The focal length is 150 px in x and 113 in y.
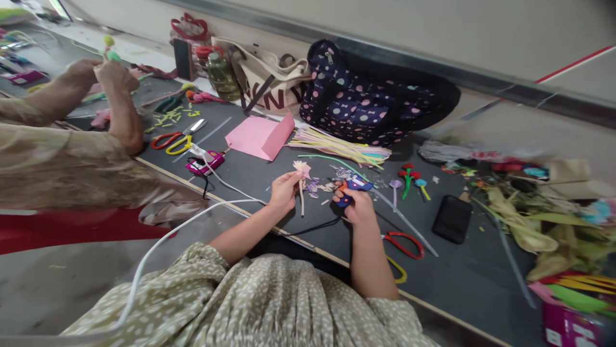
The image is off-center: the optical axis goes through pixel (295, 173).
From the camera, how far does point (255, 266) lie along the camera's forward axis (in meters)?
0.25

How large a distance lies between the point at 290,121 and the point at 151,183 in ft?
2.26

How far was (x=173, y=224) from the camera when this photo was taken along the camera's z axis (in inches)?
39.28

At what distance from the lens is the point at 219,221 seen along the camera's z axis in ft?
3.46

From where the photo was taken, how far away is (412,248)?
1.282ft

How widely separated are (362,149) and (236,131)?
1.428ft

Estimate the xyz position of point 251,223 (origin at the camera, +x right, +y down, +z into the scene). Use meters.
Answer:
(-0.090, 0.135, 0.311)

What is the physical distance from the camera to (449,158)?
1.610ft

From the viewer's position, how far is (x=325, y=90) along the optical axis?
1.345ft

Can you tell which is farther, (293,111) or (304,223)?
(293,111)

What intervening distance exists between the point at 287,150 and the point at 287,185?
224mm

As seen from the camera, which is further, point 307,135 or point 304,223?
point 307,135

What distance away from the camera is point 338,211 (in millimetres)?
425

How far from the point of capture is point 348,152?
488mm

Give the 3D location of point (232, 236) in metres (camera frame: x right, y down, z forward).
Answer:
(-0.128, 0.170, 0.308)

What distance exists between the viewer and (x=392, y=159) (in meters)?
0.53

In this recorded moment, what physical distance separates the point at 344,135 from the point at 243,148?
13.59 inches

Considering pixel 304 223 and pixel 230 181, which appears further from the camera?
pixel 230 181

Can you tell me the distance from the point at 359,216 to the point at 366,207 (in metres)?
0.03

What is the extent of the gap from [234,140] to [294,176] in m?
0.31

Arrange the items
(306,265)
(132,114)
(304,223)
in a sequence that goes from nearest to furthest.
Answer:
(306,265) < (304,223) < (132,114)

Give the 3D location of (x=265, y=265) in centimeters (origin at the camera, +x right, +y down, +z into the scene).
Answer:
(-5.2, 20.9, 26.2)

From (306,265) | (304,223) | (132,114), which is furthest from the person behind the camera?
(132,114)
